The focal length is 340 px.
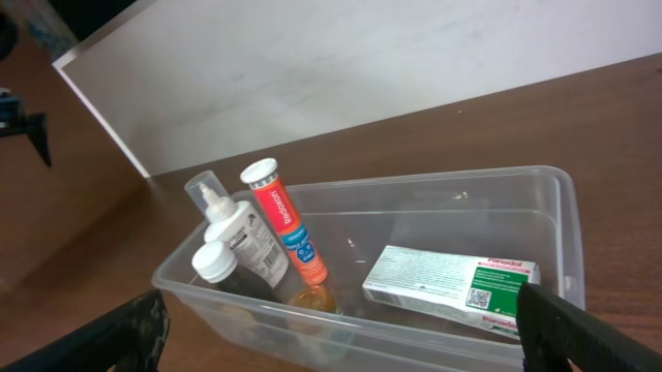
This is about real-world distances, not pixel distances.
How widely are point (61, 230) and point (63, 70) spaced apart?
441 mm

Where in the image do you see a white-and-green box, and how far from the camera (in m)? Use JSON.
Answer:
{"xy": [450, 284], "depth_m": 0.247}

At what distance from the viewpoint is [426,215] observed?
0.944 feet

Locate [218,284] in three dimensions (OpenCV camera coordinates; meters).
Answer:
(-0.086, 0.079, 0.264)

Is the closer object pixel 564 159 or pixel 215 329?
pixel 215 329

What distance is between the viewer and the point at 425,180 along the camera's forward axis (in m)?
0.267

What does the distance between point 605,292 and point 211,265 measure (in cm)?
28.4

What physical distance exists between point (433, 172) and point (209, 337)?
330mm

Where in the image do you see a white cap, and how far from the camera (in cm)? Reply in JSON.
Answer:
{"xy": [215, 265], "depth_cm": 25.9}

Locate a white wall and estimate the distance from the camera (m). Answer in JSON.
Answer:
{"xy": [341, 52], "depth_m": 0.608}

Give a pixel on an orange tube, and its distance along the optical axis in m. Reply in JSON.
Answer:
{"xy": [287, 229], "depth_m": 0.317}

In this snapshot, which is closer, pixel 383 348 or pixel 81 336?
pixel 81 336

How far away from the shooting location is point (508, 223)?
0.816ft

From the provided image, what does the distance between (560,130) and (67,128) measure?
1.119 meters

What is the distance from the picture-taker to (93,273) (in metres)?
0.612

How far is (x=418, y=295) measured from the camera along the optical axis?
0.252 meters

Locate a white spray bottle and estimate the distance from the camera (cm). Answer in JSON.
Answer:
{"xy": [240, 237], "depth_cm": 33.7}

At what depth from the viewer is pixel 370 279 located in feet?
0.942

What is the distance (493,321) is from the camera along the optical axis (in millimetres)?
219

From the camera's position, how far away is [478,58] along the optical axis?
535 mm

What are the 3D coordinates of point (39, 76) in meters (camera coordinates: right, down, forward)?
(-0.759, -0.284, 0.876)
